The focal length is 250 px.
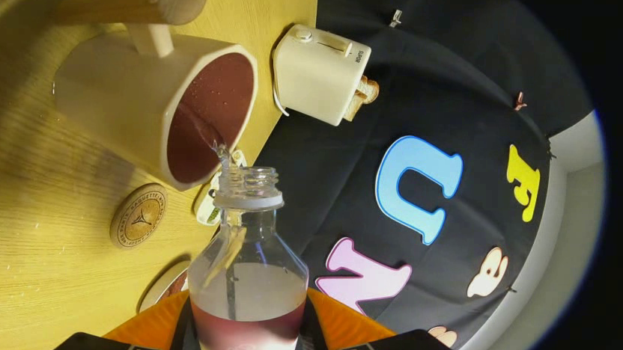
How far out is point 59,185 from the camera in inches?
4.64

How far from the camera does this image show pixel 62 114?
10.2 cm

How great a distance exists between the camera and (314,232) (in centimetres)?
64.7

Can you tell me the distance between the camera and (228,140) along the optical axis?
160 millimetres

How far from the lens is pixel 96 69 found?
0.286ft

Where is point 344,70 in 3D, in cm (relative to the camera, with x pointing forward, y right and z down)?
(36.4, 6.2, -19.2)

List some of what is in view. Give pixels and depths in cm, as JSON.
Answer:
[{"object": "cream-coloured appliance", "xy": [317, 73], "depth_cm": 38.4}, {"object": "cup", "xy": [156, 103], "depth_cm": 8.3}, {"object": "round coaster", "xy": [138, 215], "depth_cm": 22.4}, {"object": "bottle", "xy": [246, 298], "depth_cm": 9.0}]

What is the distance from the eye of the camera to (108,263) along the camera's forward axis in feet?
0.626

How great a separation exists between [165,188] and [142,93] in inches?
9.08

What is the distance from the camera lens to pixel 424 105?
771 millimetres

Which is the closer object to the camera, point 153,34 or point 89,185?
point 153,34

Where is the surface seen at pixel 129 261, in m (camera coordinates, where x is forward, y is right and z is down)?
(0.227, -0.224, 0.126)

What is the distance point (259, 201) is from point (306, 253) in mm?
584

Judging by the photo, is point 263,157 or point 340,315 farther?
point 263,157

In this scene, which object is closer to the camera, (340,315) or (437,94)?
(340,315)

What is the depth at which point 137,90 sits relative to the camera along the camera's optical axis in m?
0.085

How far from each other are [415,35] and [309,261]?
1.040 meters

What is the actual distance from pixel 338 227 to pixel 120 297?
21.66 inches
